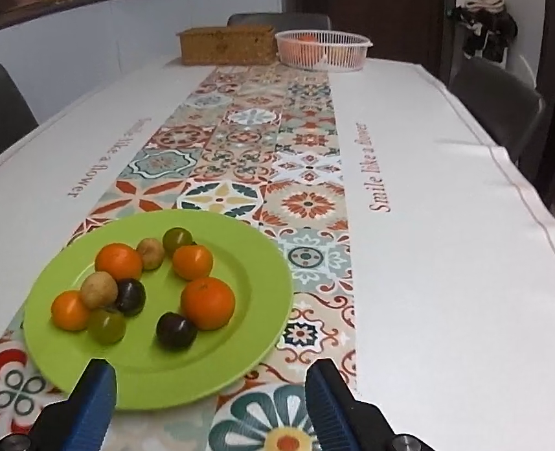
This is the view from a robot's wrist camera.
**From the viewpoint of this shot, is the spot at pixel (35, 327) under 0.57 m away?**
Yep

**distance from camera to the spot at pixel (162, 26)? (in meters)**
1.835

**Identify whichever of the patterned runner at (251, 150) and the white basket at (324, 50) lies farther from the camera.**
white basket

**Which of the spot at pixel (147, 67) and the spot at pixel (271, 361) is at the front, depth-wise?**
spot at pixel (271, 361)

**The spot at pixel (214, 402) is how far from the camera? (in meters)**
0.243

**Which is the more distant of the spot at pixel (92, 420) and the spot at pixel (378, 387)?**
spot at pixel (378, 387)

**How much distance lies between the patterned runner at (251, 150) and the white basket at (324, 50), point to point? (in meters)**
0.547

